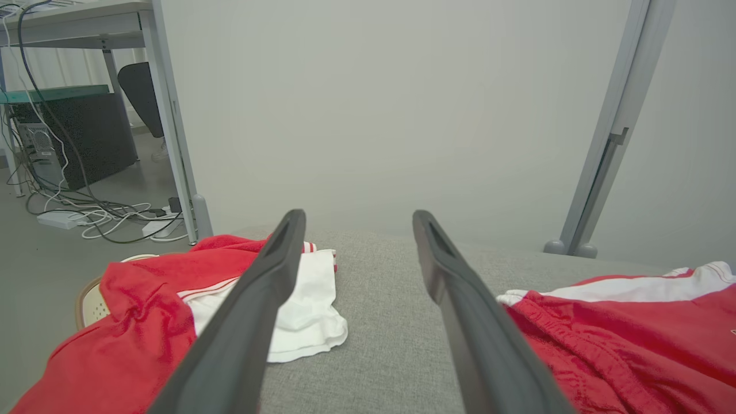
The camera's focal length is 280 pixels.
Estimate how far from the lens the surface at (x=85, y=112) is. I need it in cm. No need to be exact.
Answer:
128 centimeters
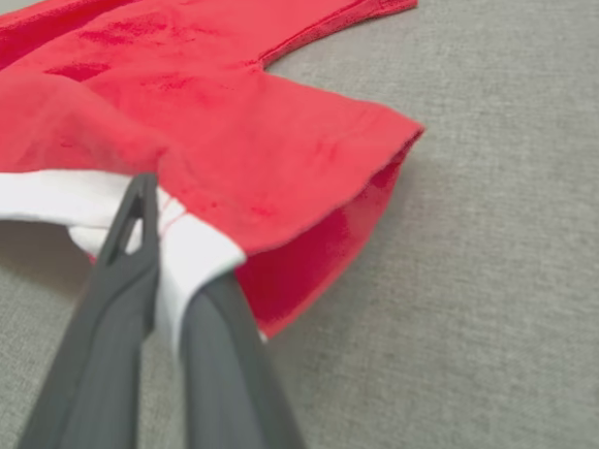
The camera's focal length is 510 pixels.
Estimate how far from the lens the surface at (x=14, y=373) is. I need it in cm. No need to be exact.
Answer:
17 centimeters
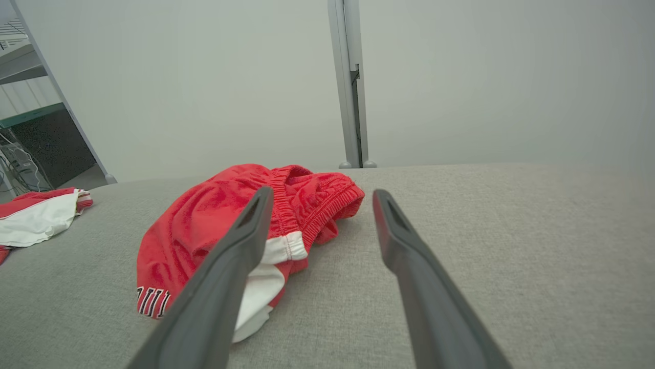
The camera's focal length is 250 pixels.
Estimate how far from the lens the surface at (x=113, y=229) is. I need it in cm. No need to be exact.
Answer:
35 centimeters
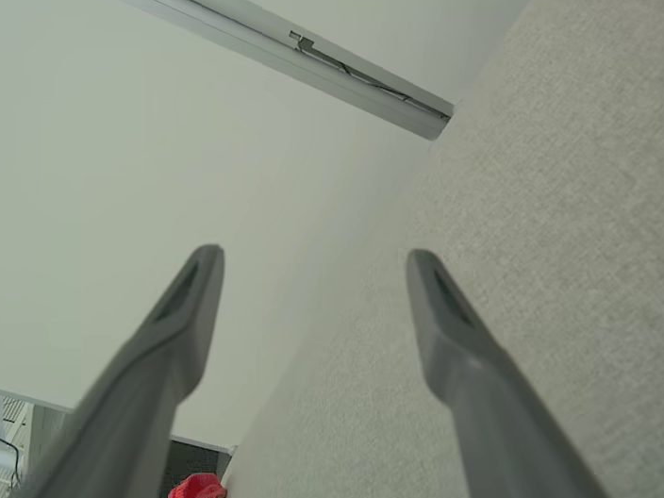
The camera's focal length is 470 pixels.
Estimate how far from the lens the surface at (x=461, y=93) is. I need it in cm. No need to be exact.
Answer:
65 centimeters
